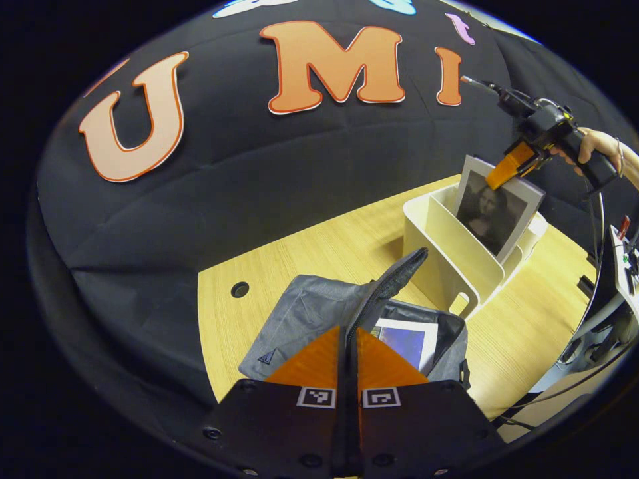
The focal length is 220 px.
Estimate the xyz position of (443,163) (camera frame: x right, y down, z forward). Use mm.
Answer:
(510, -368, 732)

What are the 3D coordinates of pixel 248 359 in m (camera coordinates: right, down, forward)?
(-0.154, 0.276, 0.356)

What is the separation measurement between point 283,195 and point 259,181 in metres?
0.09

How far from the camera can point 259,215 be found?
0.58 m

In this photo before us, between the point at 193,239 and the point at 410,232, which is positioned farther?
the point at 193,239

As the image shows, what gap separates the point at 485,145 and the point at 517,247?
0.83 meters

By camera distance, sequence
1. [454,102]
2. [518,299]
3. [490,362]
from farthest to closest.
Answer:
[454,102] > [518,299] > [490,362]

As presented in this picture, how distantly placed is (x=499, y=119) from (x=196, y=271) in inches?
60.96

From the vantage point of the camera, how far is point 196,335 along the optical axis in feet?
1.80

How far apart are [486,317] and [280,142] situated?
0.66 m

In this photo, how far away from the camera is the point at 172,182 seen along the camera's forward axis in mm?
396

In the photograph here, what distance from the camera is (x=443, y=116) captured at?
54.6cm

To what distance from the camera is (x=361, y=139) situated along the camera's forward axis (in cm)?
53.0

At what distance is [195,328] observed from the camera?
22.32 inches

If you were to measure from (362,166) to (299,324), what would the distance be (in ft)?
1.71

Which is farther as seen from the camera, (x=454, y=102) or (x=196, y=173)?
(x=454, y=102)

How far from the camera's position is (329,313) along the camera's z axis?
421mm

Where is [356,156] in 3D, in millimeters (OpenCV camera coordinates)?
(101, -274, 568)

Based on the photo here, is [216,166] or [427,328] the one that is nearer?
[427,328]

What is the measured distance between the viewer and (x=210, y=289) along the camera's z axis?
580 millimetres

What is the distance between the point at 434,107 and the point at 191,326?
3.861 feet

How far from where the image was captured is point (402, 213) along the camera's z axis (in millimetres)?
681

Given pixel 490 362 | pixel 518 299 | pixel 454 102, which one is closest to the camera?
pixel 490 362
